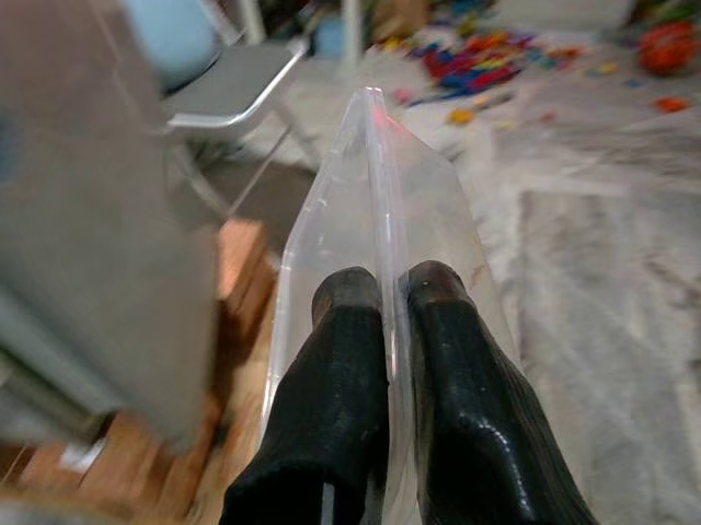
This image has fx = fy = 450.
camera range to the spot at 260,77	944 millimetres
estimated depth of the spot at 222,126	843 millimetres
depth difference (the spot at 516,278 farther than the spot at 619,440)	226 millimetres
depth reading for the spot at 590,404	854 millimetres
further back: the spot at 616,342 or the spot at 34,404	The spot at 616,342
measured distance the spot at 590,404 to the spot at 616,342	157 millimetres
